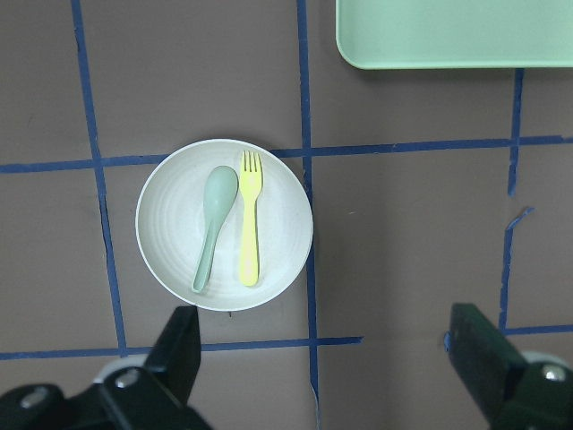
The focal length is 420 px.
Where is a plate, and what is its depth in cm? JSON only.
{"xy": [166, 232], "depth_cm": 49.1}
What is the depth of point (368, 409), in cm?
54.9
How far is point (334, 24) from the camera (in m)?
0.45
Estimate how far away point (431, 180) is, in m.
0.49
